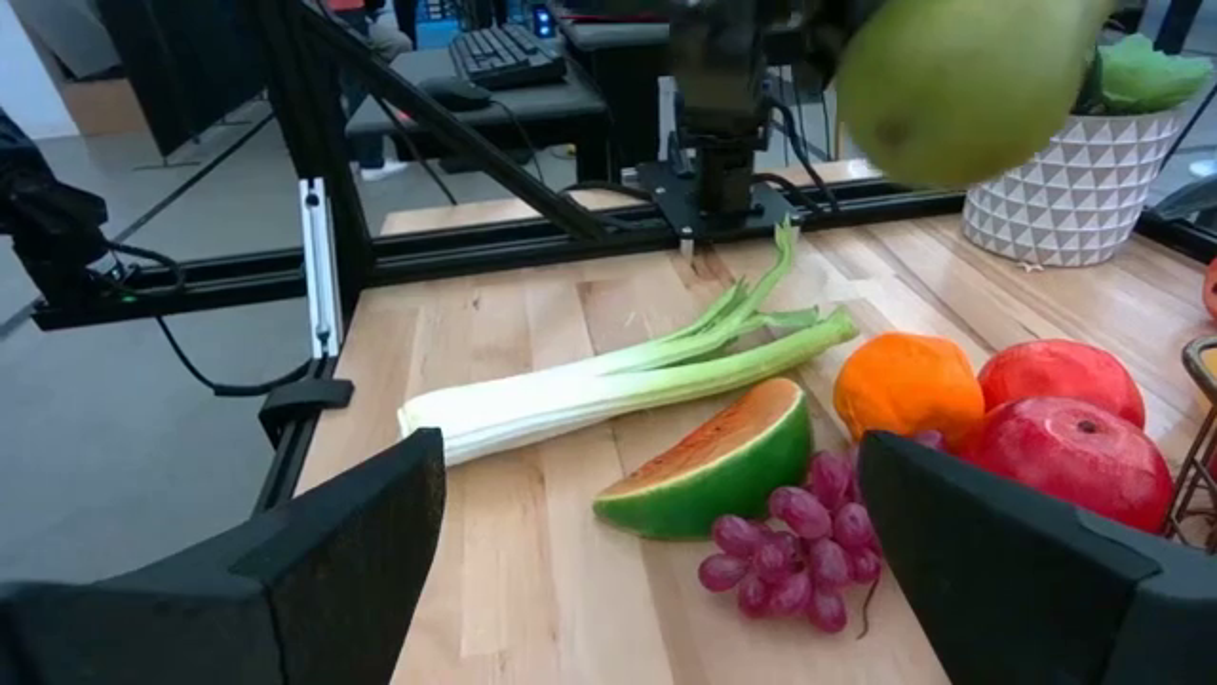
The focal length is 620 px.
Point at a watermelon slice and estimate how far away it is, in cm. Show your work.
Position in the image: (712, 478)
Edges: (640, 534), (807, 418)
Size in pixels = √((807 − 640)² + (534 − 418)²) = 203 px
Real size ≈ 10.9 cm
Distance = focal length × real size ÷ size in pixels = 620 × 10.9 ÷ 203 = 33.3 cm
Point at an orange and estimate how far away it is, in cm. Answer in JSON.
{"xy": [906, 391], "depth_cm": 31.8}
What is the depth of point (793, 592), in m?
0.262
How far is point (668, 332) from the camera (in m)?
0.481
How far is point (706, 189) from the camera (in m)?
0.591
